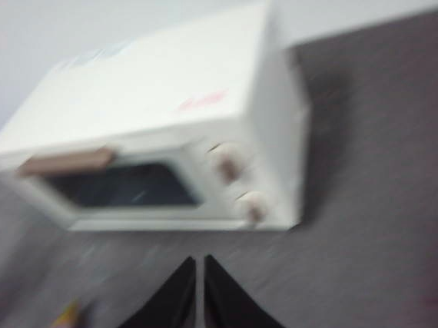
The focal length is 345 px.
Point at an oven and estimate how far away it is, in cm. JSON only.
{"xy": [162, 147], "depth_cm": 33.3}
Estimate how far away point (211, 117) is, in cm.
28.4
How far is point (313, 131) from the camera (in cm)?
51.5
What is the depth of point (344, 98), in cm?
53.3
